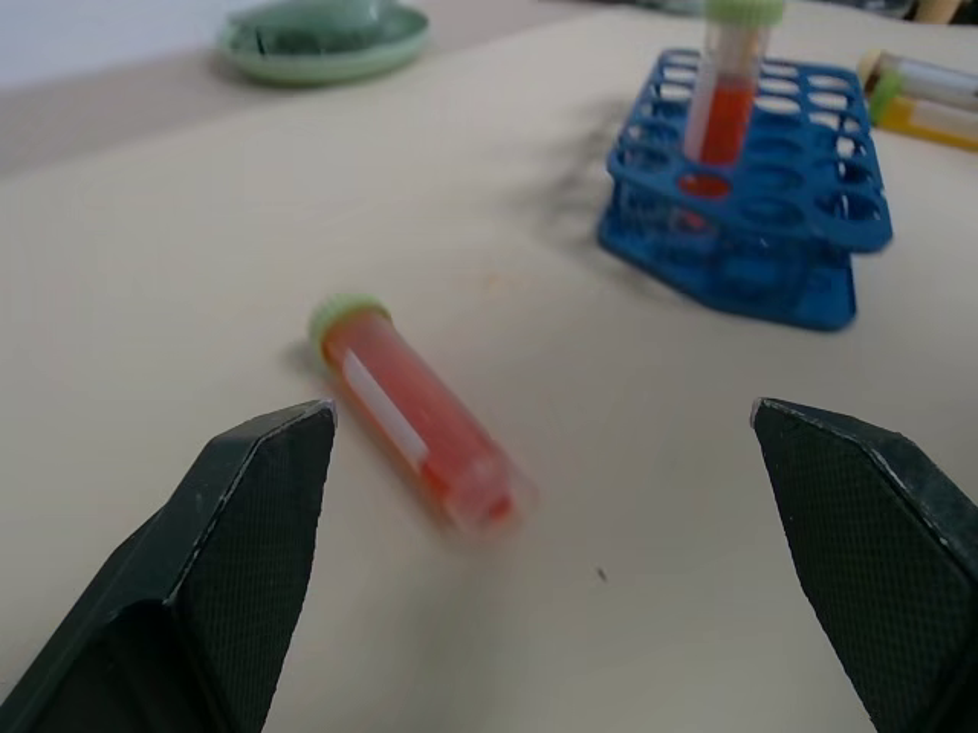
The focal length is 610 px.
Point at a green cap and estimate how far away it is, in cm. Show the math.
Position in the image: (344, 306)
Edge pixels: (309, 327), (378, 300)
Span in pixels = sqrt((378 - 309)**2 + (327 - 300)**2) = 74 px
Actual span ~ 2.8 cm
Distance from the camera = focal length * actual span / span in pixels = 610 * 2.8 / 74 = 23.1 cm
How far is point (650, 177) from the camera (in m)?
0.282
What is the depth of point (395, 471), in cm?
20.0
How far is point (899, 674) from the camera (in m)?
0.067
